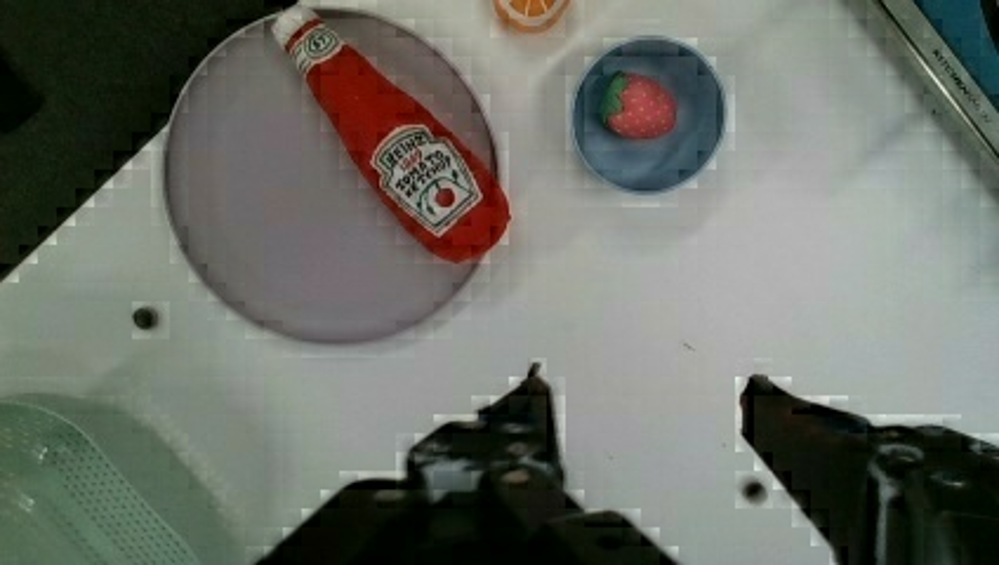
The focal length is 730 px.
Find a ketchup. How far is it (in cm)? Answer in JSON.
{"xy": [401, 151], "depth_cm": 49.1}
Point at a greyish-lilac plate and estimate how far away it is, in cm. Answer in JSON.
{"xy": [272, 222], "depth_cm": 53.9}
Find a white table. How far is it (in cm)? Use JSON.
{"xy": [708, 283], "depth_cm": 56.1}
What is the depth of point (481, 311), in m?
0.56
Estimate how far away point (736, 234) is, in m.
0.56
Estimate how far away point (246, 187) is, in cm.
53.1
